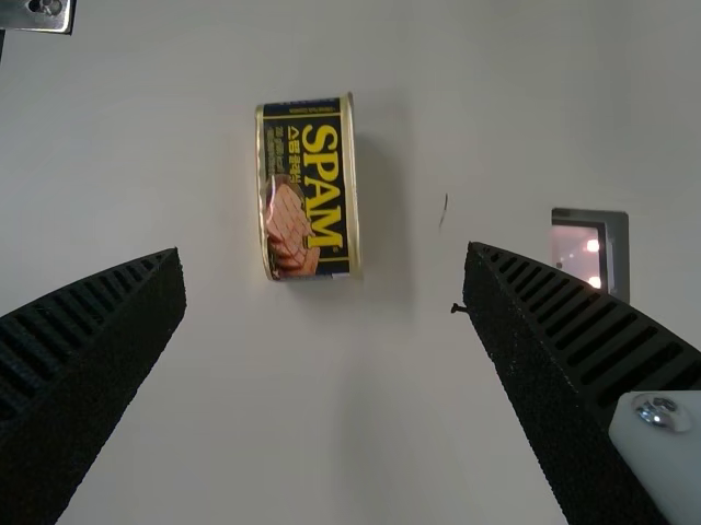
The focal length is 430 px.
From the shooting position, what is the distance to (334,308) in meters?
0.265

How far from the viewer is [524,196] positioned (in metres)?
0.280

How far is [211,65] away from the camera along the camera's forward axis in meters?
0.280

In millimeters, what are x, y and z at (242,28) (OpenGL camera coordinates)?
(-72, 155, -284)

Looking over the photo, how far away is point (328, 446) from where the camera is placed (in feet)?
0.834

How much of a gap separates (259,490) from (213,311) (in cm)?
10.9

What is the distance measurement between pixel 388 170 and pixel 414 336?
0.107m

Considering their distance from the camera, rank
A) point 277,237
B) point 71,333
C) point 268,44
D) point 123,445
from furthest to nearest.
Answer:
point 268,44 → point 123,445 → point 277,237 → point 71,333

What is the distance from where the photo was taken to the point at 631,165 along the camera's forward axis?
0.287 meters

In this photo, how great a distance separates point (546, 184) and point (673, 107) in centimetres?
11.0

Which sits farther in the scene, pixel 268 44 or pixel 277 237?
pixel 268 44

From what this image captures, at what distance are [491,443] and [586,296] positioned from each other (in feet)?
0.668

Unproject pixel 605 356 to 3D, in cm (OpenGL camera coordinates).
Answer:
(4.3, -1.6, -7.3)

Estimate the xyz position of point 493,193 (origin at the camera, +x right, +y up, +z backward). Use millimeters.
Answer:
(92, 45, -279)

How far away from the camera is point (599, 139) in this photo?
0.944 feet

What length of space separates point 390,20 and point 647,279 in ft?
0.795

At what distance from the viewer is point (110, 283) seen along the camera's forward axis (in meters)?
0.096

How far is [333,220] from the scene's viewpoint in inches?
8.51

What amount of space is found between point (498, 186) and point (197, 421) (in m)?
0.237

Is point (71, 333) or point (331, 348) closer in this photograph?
point (71, 333)

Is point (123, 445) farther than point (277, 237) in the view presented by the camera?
Yes

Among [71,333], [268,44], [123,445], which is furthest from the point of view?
[268,44]

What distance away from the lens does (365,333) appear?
26.4cm
